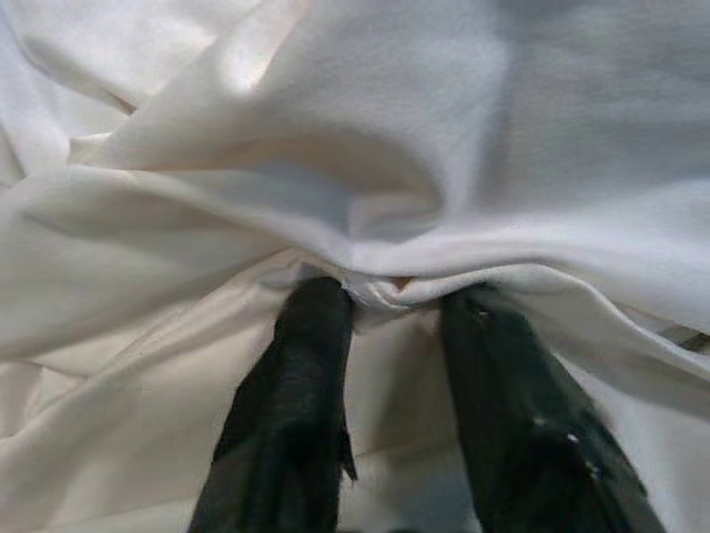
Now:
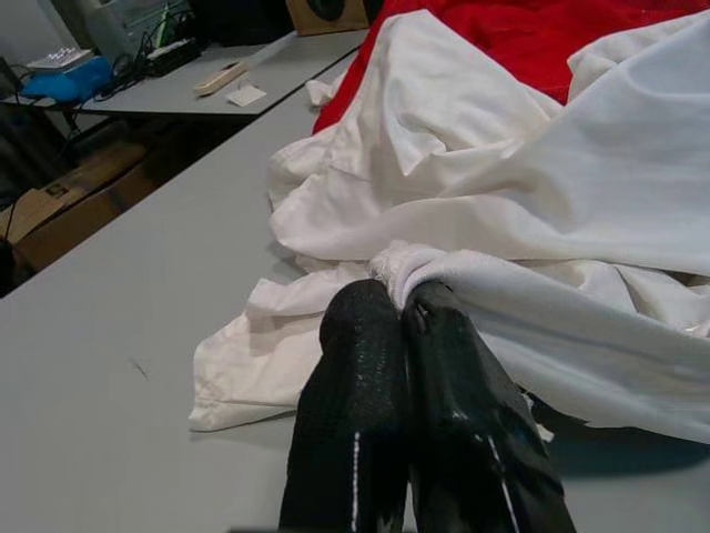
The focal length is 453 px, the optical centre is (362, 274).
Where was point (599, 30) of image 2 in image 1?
out of view
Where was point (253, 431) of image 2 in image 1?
out of view
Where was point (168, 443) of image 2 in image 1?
out of view
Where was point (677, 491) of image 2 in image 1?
out of view
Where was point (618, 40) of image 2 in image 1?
out of view
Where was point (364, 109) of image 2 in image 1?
out of view
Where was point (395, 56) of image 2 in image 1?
out of view
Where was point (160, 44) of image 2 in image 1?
out of view
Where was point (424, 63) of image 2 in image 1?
out of view
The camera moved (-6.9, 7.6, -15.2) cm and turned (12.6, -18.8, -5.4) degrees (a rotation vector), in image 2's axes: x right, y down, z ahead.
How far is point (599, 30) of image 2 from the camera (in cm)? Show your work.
Same point in image 1: out of view, so can't triangulate
Estimated depth ~ 30.4 cm
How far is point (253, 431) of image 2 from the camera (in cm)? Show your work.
Same point in image 1: out of view, so can't triangulate
Estimated depth ~ 27.9 cm
